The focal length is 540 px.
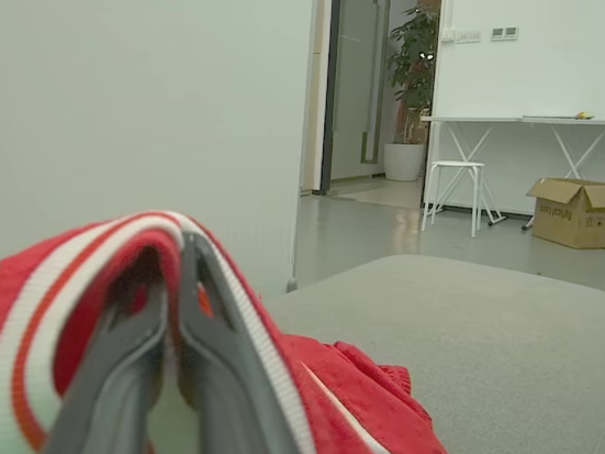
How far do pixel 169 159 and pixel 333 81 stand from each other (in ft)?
10.763

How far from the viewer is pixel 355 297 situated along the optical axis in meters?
0.986

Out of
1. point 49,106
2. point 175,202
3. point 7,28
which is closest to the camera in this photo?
point 7,28

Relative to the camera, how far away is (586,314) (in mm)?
1042

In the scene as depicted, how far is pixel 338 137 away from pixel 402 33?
1044 mm

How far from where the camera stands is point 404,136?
16.319 ft

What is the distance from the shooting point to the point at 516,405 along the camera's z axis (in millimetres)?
692

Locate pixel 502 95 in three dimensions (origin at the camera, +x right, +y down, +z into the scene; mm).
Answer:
(1179, -807, 3670)

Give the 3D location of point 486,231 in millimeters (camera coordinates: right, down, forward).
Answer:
(1032, 22, 3491)

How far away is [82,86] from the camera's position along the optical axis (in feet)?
2.775

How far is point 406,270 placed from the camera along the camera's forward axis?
3.931ft

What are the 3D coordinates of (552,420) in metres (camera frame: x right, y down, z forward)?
(0.266, 0.211, 0.673)

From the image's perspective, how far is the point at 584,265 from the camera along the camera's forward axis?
2877 millimetres

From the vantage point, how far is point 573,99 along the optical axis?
3470 millimetres

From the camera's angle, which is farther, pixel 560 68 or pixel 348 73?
pixel 348 73

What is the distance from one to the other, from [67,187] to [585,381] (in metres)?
0.785

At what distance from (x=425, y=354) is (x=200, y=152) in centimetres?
60.3

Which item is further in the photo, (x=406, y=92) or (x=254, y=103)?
(x=406, y=92)

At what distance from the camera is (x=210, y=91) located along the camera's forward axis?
44.36 inches

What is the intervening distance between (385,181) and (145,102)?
4.172m

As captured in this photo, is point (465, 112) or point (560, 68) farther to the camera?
point (465, 112)

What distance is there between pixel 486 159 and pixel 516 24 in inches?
31.99

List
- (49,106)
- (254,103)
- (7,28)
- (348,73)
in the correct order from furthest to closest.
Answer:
(348,73), (254,103), (49,106), (7,28)
